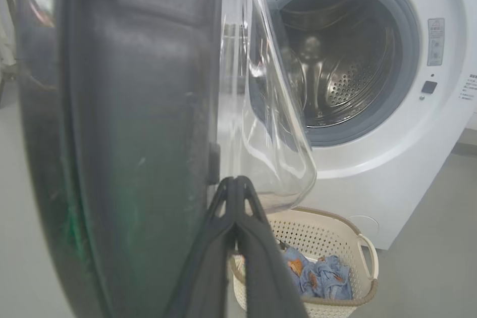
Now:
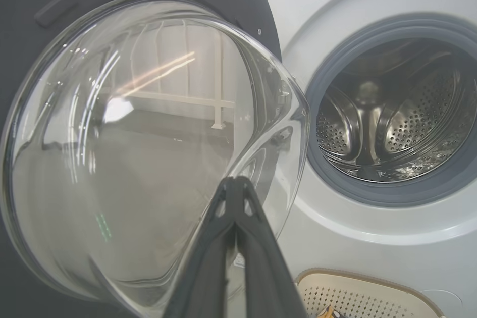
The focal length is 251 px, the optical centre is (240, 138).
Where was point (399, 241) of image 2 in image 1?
[327, 175]
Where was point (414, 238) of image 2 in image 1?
[339, 172]
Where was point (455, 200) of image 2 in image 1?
[372, 137]
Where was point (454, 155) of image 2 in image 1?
[371, 99]
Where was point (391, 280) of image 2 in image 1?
[322, 210]
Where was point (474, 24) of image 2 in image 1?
out of view
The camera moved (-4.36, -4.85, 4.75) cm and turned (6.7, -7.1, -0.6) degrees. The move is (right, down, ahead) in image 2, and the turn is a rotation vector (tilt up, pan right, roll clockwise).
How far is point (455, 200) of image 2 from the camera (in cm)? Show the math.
In image 1: (372, 137)
Lens distortion: too large to triangulate
Depth by eye ≈ 42.6 cm
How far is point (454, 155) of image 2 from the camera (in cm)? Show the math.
In image 1: (371, 99)
Lens distortion: too large to triangulate
Depth by eye ≈ 41.9 cm
